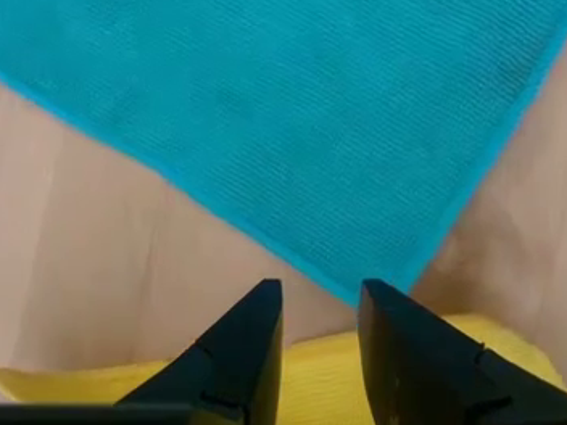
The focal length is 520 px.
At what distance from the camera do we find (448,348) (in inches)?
2.90

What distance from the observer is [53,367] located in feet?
0.653

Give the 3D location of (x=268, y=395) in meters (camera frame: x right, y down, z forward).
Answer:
(-0.002, 0.026, 0.073)

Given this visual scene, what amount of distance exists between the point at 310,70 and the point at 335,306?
3.36 inches

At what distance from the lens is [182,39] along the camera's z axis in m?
0.196

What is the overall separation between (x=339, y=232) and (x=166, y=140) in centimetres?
7.3

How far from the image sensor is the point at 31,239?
0.203 meters

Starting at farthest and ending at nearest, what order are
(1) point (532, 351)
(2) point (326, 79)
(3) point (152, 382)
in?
(2) point (326, 79)
(1) point (532, 351)
(3) point (152, 382)

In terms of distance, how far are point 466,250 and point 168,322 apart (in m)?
0.110

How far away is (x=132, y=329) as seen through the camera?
195 mm

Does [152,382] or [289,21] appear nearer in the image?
[152,382]

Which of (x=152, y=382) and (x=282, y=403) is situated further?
(x=282, y=403)

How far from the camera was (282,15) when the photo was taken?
0.191 meters

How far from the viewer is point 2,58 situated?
0.207 m

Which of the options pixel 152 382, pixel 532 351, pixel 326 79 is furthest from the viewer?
pixel 326 79

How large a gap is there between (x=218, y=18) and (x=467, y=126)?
0.098 m

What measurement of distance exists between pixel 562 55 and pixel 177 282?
0.513 ft

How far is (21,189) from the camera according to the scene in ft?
0.669

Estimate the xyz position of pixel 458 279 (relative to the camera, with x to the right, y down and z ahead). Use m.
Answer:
(0.060, 0.023, 0.180)

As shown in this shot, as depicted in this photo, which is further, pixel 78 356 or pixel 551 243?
pixel 78 356

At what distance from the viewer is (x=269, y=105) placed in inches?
7.51

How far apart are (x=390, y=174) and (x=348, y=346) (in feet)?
0.202

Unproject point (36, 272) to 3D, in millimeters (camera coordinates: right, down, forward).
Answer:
(-97, 24, 202)
